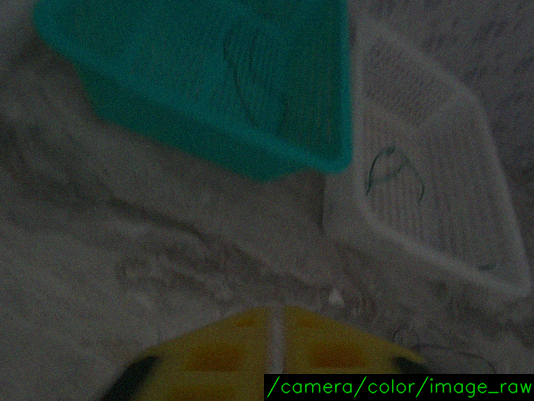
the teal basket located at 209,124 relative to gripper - 49 mm to the left; 18 mm up; 172 mm forward.
